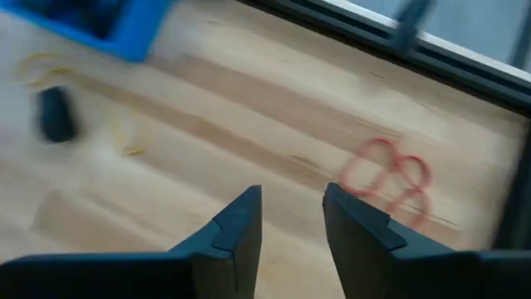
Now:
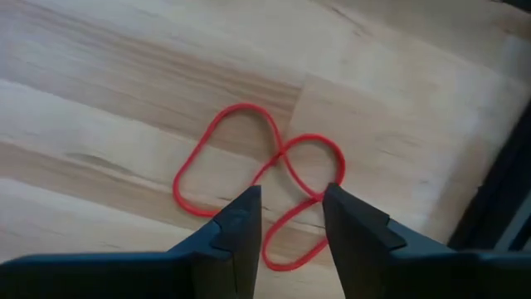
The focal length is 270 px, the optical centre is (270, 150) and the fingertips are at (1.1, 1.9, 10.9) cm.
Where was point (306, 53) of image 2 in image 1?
[406, 119]
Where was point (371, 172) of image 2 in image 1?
[445, 179]
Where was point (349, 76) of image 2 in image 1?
[427, 130]
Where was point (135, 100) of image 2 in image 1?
[328, 132]
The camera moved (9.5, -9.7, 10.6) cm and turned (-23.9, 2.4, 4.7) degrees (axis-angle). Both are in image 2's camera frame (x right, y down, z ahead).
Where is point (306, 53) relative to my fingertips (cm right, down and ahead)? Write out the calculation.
Same point in image 1: (406, 119)
Lens distortion: small
With the camera's turn undone = (406, 119) rotated by (23.9, -2.4, -4.7) degrees = (404, -20)
Parallax in x = 404 - 306 = 98 px
Pixels from centre = 404 - 270 = 134 px
Depth = (focal length · move right - pixels from centre · move ahead) / parallax = (270 · 9.5 - 134 · 10.6) / 98 = (2565 - 1420.4) / 98 = 1144.6 / 98 = 11.7 cm
Right of the camera = (x - centre x) · depth / focal length = (306 - 270) · 11.7 / 270 = 1.6 cm
Down from the camera = (y - centre y) · depth / focal length = (53 - 150) · 11.7 / 270 = -4.2 cm
Offset = (right, down, depth) - fingertips = (1.6, -4.2, 11.7) - (1.1, 1.9, 10.9) = (0.5, -6.1, 0.8) cm
If I closed now, would that point be between the fingertips? no
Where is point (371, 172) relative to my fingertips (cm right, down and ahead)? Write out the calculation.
Same point in image 1: (445, 179)
Lens distortion: small
With the camera's turn undone = (445, 179) rotated by (23.9, -2.4, -4.7) degrees = (435, 49)
Parallax in y = 49 - 172 = -123 px
Pixels from centre = 49 - 150 = -101 px
Depth = (focal length · move down - pixels from centre · move ahead) / parallax = (270 · (-9.7) - (-101) · 10.6) / (-123) = (-2619 - (-1070.6)) / (-123) = -1548.4 / (-123) = 12.6 cm
Right of the camera = (x - centre x) · depth / focal length = (371 - 270) · 12.6 / 270 = 4.7 cm
Down from the camera = (y - centre y) · depth / focal length = (172 - 150) · 12.6 / 270 = 1.0 cm
Offset = (right, down, depth) - fingertips = (4.7, 1.0, 12.6) - (1.1, 1.9, 10.9) = (3.6, -0.9, 1.7) cm
If I closed now, would that point be between the fingertips? no
